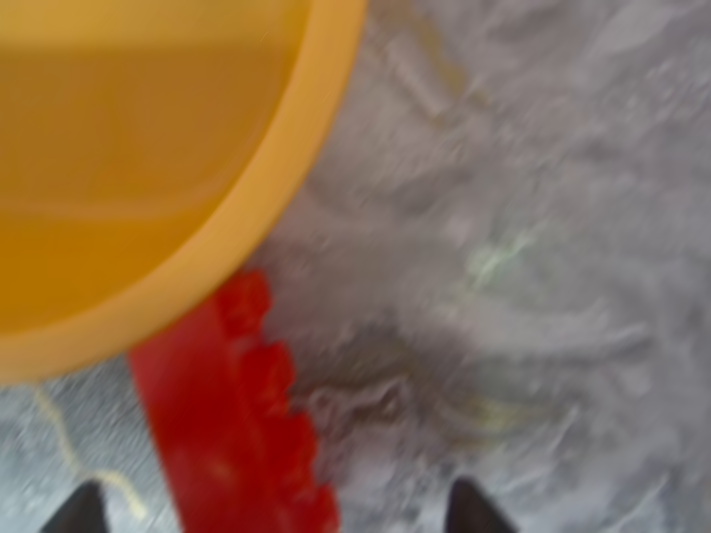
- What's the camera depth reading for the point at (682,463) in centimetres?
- ~13.2 cm
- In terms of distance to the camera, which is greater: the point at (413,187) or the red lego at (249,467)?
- the point at (413,187)
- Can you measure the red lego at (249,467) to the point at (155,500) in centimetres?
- ~4.6 cm
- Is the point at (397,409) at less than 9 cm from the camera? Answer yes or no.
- no
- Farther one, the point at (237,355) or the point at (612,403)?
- the point at (612,403)
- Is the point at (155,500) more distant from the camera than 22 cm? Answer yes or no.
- no
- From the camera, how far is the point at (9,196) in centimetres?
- ~11.3 cm
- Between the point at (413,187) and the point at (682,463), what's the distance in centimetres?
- ~8.1 cm
